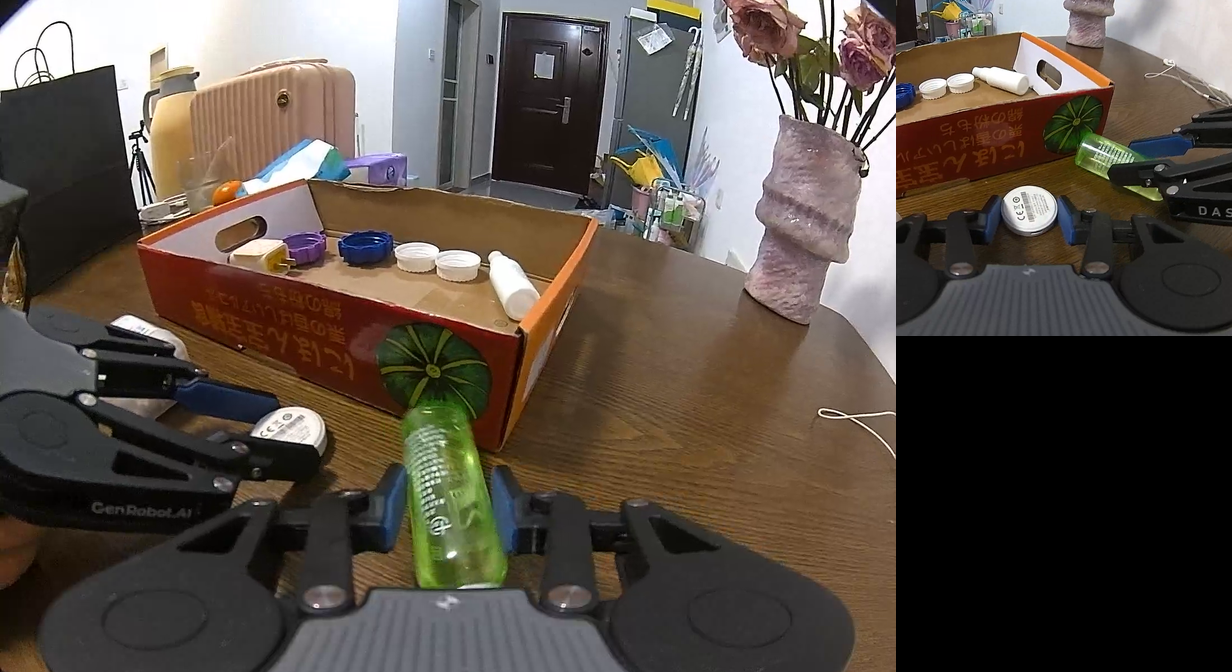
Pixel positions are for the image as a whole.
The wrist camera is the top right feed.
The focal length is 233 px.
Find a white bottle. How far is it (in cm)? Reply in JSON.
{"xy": [1000, 79], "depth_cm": 30.8}
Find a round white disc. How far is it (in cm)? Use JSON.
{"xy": [1029, 212], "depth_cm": 15.0}
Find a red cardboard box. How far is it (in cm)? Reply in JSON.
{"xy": [969, 154], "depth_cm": 16.9}
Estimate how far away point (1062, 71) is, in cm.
25.8
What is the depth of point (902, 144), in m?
0.140
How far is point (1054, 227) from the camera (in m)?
0.154
